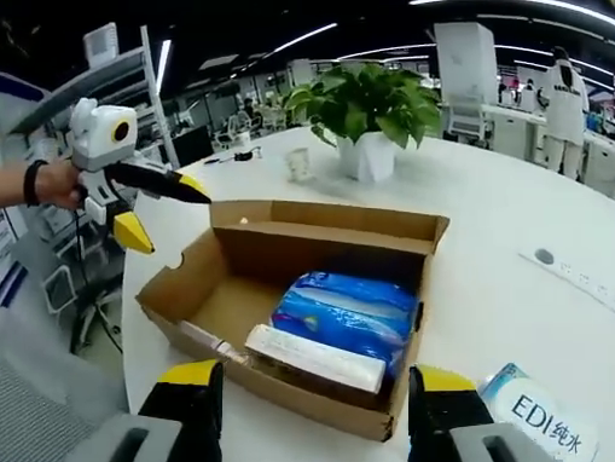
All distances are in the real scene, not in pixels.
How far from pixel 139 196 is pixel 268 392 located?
1286mm

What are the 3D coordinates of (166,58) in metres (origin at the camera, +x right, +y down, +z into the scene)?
(-2.629, -3.257, 3.417)

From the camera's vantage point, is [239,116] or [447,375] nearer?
[447,375]

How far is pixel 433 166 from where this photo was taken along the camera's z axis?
66.5 cm

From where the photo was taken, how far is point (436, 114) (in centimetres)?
48.9

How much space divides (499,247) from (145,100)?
371.1 centimetres

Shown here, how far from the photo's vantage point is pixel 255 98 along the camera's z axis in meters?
5.753

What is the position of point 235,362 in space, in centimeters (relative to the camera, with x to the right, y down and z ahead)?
(-5.5, 9.7, 16.7)

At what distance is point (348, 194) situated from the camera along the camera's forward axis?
57.8cm

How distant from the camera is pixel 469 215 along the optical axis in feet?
1.370

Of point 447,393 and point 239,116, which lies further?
point 239,116

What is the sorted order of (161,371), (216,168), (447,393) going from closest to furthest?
(447,393)
(161,371)
(216,168)

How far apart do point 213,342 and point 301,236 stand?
0.507 feet

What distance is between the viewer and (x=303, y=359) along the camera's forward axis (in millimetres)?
178

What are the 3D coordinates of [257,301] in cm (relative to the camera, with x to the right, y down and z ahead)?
(-6.7, 9.4, 32.8)

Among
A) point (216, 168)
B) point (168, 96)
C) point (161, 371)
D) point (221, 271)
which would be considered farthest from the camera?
point (168, 96)

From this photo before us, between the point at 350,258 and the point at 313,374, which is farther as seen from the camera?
the point at 350,258

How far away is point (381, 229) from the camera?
15.15 inches

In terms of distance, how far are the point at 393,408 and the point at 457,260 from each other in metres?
0.279

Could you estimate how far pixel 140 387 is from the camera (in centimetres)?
22.5

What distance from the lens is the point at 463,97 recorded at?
2.424 meters

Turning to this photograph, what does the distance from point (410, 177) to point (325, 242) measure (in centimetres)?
45.0

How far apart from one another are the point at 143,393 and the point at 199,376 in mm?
252
